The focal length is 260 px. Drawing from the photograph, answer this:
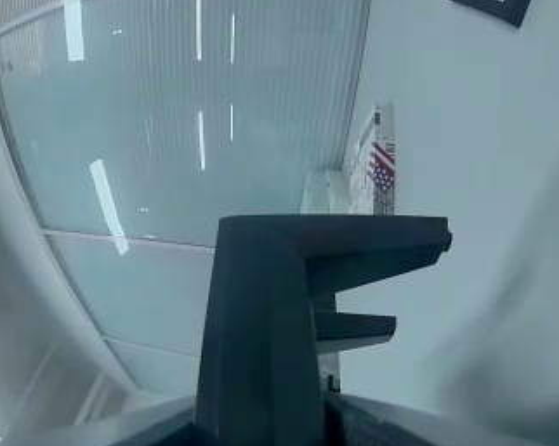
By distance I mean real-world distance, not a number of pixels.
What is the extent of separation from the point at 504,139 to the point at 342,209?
1.698 ft

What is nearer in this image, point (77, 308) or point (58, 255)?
point (58, 255)

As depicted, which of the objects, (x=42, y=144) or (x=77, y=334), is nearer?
(x=42, y=144)

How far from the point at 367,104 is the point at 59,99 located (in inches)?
47.65

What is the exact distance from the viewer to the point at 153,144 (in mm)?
1001

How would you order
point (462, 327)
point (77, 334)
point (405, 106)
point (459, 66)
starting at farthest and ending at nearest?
point (77, 334) > point (405, 106) > point (459, 66) > point (462, 327)

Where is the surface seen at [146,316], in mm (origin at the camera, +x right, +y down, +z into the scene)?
(-928, 627, 1618)

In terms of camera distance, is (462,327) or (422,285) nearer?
(462,327)

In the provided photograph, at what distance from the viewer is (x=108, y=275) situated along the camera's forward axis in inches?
56.66

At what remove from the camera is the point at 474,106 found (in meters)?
0.23

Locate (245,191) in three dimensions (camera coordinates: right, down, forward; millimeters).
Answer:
(-137, -129, 1075)

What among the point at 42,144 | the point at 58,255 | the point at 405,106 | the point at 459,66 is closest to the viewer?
the point at 459,66

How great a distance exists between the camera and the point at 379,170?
43.7cm

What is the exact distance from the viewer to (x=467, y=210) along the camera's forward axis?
0.746ft

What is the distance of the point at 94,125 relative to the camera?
969 millimetres

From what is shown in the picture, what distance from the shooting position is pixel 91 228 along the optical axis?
1.26 meters

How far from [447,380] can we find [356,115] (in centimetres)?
77.0

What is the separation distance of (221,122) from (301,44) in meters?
0.38

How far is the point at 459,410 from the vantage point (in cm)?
16.5

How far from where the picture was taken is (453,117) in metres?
0.27

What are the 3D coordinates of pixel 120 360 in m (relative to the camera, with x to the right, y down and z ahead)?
(-1.560, 1.283, 2.080)

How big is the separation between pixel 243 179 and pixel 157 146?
0.38 meters

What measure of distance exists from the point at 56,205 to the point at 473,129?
1.72 metres
